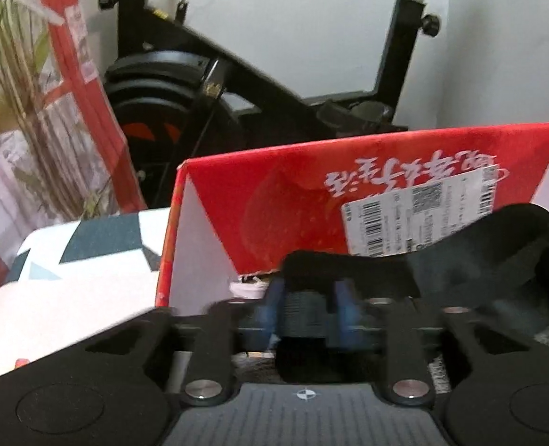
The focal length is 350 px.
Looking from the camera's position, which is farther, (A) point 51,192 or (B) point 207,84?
(B) point 207,84

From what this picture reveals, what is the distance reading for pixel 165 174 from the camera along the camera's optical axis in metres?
0.83

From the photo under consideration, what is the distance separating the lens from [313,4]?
838 millimetres

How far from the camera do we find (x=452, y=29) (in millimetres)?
854

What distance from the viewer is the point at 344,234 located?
0.27 metres

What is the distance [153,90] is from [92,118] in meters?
0.19

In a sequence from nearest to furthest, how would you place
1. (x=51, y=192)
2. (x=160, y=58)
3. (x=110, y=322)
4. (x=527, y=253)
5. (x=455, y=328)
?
(x=455, y=328), (x=527, y=253), (x=110, y=322), (x=51, y=192), (x=160, y=58)

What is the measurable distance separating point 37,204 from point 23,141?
92 mm

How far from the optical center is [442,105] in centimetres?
105.1

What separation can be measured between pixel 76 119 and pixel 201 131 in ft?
1.02

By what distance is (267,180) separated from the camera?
9.07 inches

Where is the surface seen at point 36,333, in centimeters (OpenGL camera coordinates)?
(-24.0, -11.3, -28.1)

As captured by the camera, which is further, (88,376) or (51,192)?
(51,192)

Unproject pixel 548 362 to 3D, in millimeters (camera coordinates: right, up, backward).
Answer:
(59, -32, -55)

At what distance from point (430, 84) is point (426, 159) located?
986 millimetres

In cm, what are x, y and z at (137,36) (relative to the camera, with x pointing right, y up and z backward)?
(-30.0, 38.6, -62.7)

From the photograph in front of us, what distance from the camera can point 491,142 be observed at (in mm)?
220

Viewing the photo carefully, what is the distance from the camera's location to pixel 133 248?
35.7cm

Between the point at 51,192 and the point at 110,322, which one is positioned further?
the point at 51,192

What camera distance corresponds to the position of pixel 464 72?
86.0 cm

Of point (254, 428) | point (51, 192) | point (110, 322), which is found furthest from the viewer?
point (51, 192)

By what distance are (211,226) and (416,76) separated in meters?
1.03

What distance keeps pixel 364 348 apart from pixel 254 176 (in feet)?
0.51
